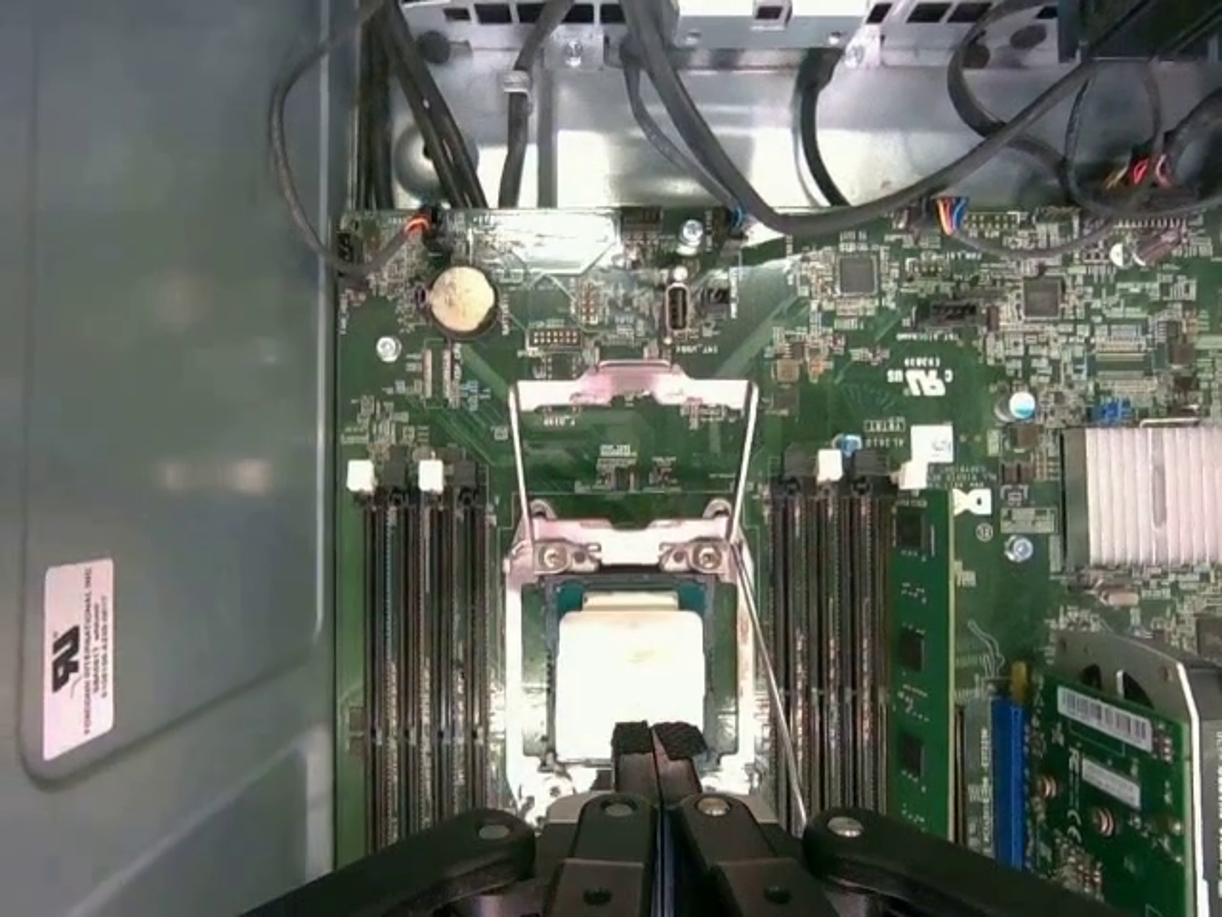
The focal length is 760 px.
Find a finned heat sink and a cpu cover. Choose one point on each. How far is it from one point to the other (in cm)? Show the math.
Finned heat sink: at (1144, 497), depth ≈ 22.5 cm
Cpu cover: at (631, 392), depth ≈ 23.4 cm
Difference across the image ≈ 15.7 cm
Depth difference = 23.4 - 22.5 = 0.9 cm
Straight-line distance = √(difference across the image² + depth difference²) = √(15.7² + 0.9²) = 15.7 cm
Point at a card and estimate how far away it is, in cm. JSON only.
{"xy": [1098, 767], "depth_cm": 18.7}
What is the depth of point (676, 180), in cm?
25.0
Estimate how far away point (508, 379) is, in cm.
23.5
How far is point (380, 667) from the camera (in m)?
0.227
